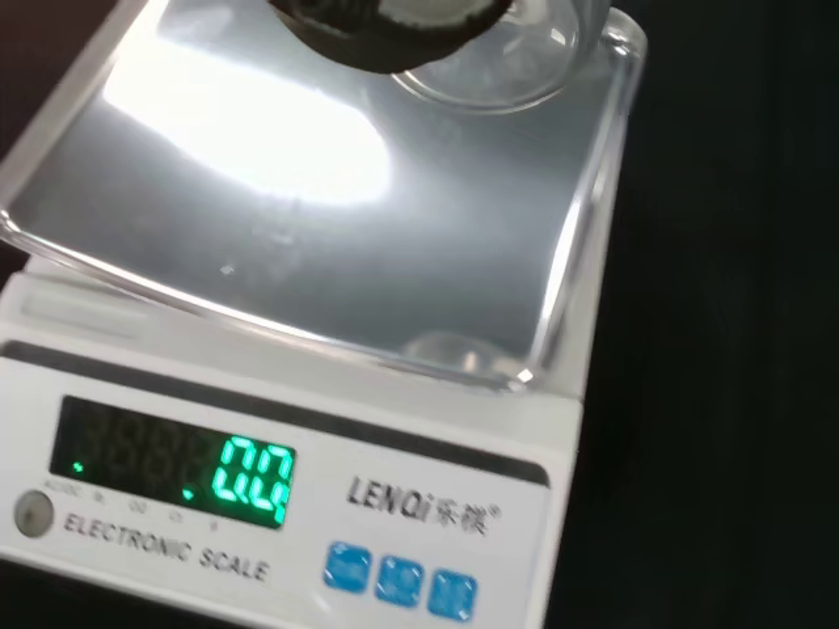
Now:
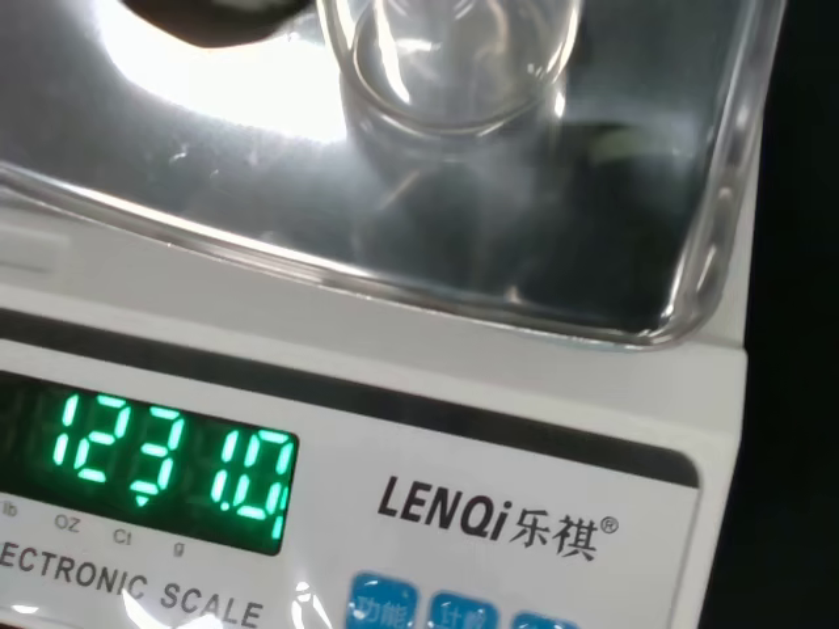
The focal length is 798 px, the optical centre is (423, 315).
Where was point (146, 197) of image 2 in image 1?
[204, 293]
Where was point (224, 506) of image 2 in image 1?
[244, 499]
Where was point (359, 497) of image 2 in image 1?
[334, 491]
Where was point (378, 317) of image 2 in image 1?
[350, 373]
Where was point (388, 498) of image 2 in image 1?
[354, 492]
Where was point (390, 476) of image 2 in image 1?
[354, 477]
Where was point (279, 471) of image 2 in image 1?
[282, 475]
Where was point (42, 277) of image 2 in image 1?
[129, 341]
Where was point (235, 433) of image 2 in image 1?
[252, 448]
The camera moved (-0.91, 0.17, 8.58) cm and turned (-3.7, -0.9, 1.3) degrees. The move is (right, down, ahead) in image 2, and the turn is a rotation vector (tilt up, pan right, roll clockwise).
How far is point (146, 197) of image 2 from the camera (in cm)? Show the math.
Same point in image 1: (204, 293)
Lens distortion: small
Without the rotation = (204, 293) rotated by (3.7, 0.9, -1.3) degrees = (216, 246)
Parallax in x = 216 - 146 = 70 px
Pixels from centre = 216 - 423 = -207 px
Depth = (focal length * move right - pixels from centre * move ahead) / parallax = (798 * (-0.91) - (-207) * 8.58) / 70 = (-726.18 - (-1776.06)) / 70 = 1049.88 / 70 = 15.0 cm
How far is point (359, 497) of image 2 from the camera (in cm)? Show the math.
Same point in image 1: (334, 491)
Lens distortion: small
Without the rotation = (334, 491) rotated by (3.7, 0.9, -1.3) degrees = (351, 439)
Parallax in y = 439 - 497 = -58 px
Pixels from centre = 439 - 315 = 124 px
Depth = (focal length * move down - pixels from centre * move ahead) / parallax = (798 * 0.17 - 124 * 8.58) / (-58) = (135.66 - 1063.92) / (-58) = -928.26 / (-58) = 16.0 cm
